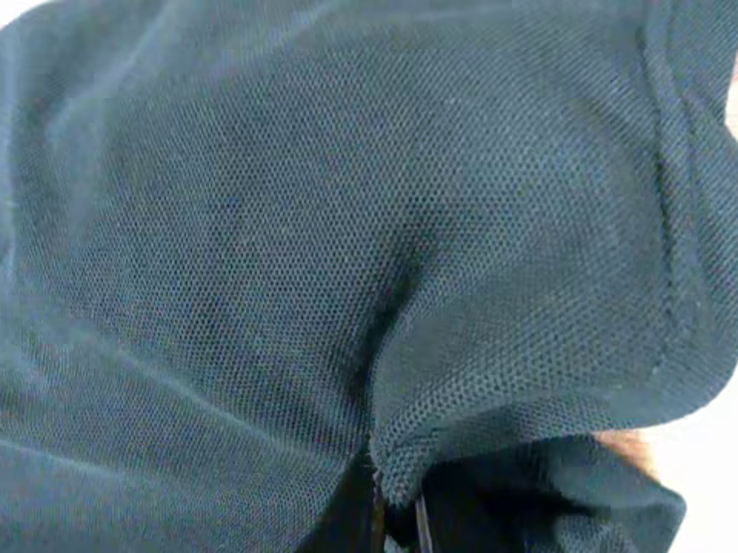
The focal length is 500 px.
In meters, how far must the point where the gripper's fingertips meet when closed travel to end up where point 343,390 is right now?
0.02

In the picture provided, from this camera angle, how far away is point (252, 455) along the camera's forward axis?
0.382ft

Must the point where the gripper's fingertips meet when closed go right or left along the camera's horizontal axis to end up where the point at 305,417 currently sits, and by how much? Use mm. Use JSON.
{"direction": "left", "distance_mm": 20}

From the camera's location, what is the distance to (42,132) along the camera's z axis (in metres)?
0.13

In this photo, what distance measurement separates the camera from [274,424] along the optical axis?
0.348 feet

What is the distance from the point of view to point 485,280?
86 millimetres

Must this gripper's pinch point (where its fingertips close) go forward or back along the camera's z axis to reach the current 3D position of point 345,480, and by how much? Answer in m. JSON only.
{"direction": "back", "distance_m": 0.022}

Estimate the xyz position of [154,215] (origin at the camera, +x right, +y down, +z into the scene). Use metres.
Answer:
(-0.044, -0.013, 0.106)

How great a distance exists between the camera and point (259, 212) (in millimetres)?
97

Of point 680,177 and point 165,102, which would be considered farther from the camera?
point 165,102

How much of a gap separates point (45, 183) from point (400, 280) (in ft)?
0.29

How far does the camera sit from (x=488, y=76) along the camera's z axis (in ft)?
0.29

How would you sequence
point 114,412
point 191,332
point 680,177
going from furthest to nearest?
point 114,412 > point 191,332 > point 680,177

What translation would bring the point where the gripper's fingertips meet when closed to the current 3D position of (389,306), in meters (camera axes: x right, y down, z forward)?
(-0.003, -0.029, -0.002)

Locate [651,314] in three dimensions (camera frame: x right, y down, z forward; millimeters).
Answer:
(48, 6, 81)

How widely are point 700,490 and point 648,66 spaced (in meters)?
0.09

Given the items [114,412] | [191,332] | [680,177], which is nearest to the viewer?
[680,177]

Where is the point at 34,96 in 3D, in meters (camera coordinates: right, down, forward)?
(-0.083, -0.045, 0.130)

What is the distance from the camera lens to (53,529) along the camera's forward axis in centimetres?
15.1

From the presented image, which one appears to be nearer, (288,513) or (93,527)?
(288,513)

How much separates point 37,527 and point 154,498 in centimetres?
5.0

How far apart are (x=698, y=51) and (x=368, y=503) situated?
100 millimetres

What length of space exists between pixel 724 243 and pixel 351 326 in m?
0.07

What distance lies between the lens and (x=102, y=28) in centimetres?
13.2

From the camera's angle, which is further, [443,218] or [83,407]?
[83,407]

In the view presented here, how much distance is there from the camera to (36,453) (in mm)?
144

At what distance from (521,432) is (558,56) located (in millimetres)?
68
